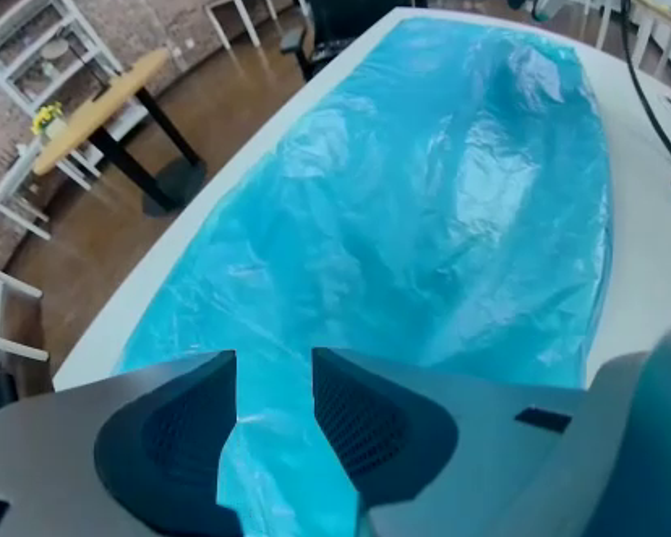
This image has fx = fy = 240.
Verify: pixel [198, 286] has smaller depth from the camera than pixel [188, 18].
=> yes
Verify: pixel [459, 286] has smaller depth from the camera than pixel [125, 167].
=> yes
Verify: pixel [422, 38] has smaller depth from the camera than pixel [85, 122].
=> yes
What's the distance to pixel [393, 172] from the camera position, in centimeters?
=> 18.5
what is distance between pixel [188, 18] and pixel [459, 286]
Give it in centimeters.
=> 406.1
Could you work out the distance between pixel [85, 122] and pixel [198, 286], in centimeters?
=> 118.8
Give an estimate of the distance between pixel [125, 167] and pixel [393, 172]. Give it in centimeters.
=> 138.2
